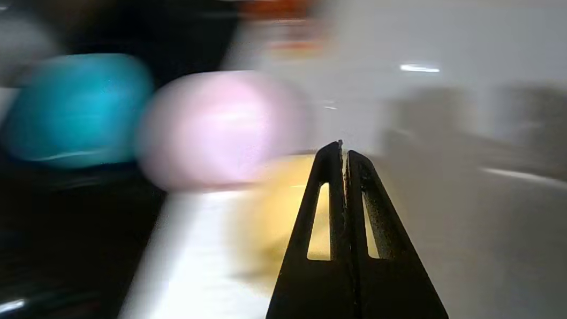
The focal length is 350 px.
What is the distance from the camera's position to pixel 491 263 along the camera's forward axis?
0.282 meters

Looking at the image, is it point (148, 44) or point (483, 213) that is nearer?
point (483, 213)

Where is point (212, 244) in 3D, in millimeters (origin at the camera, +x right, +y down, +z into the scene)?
(-69, 84, 346)

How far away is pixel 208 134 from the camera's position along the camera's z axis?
0.381 meters

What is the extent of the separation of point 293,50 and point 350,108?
0.098 meters

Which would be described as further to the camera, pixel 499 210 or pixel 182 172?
pixel 182 172

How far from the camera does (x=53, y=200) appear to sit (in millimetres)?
400

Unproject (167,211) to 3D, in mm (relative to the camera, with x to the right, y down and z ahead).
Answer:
(-119, 54, 367)

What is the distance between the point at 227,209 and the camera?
35.4cm

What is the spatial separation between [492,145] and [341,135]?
142 mm

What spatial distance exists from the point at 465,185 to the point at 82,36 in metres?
0.480

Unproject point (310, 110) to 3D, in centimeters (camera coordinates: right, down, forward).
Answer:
(2.9, -5.1, 36.8)

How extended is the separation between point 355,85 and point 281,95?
0.259 feet

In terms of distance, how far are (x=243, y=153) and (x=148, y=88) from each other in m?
0.144

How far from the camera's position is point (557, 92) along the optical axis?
317mm

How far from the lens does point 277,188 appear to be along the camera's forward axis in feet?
1.140

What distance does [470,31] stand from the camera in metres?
0.357

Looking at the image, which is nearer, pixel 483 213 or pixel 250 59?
pixel 483 213

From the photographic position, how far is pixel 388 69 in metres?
0.364

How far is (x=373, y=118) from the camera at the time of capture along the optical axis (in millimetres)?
350

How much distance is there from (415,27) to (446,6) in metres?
0.042
